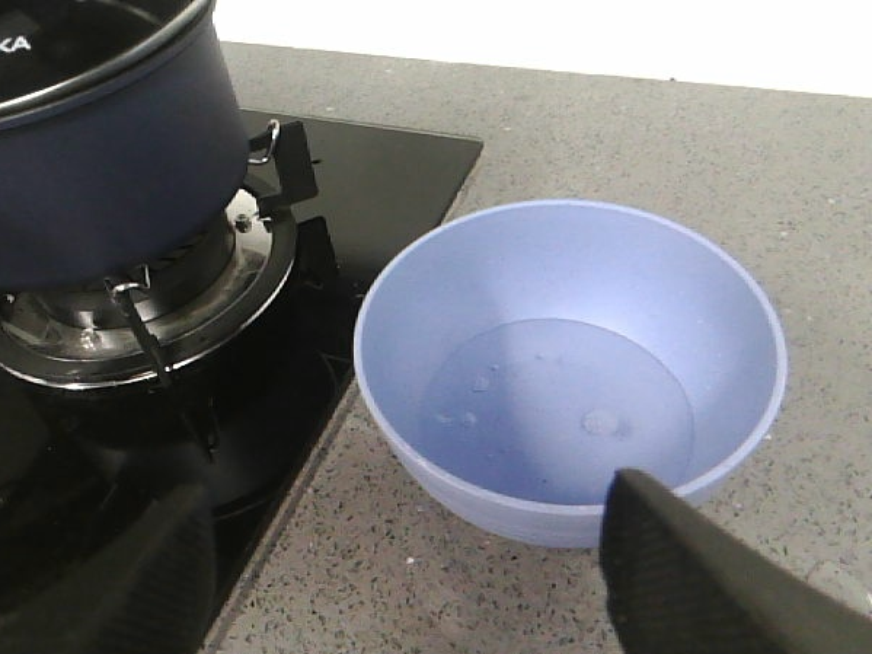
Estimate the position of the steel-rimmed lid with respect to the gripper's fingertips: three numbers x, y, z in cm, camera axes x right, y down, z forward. (-14.5, -13.4, 14.4)
